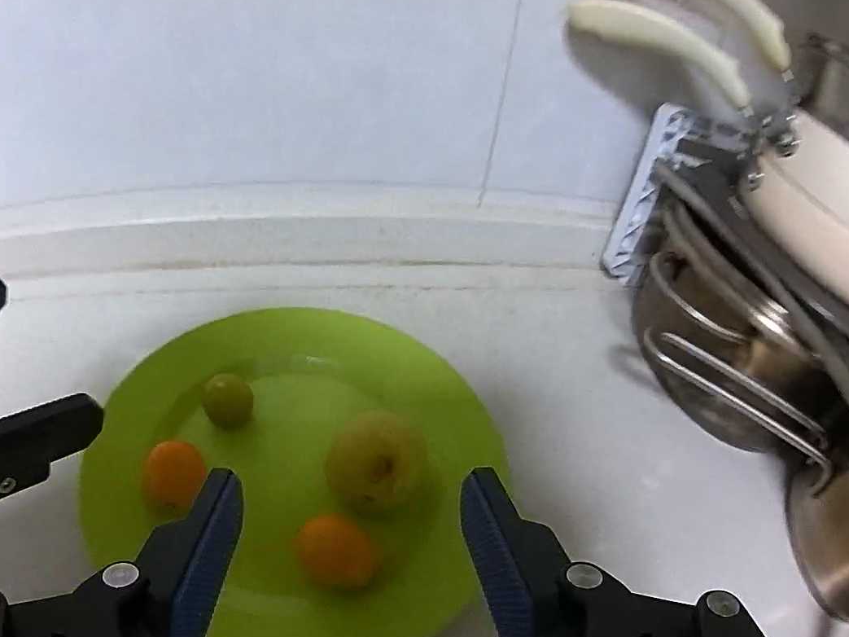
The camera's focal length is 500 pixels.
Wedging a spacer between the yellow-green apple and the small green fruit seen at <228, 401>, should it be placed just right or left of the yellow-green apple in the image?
Left
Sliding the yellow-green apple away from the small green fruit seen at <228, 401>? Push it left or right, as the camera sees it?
Right
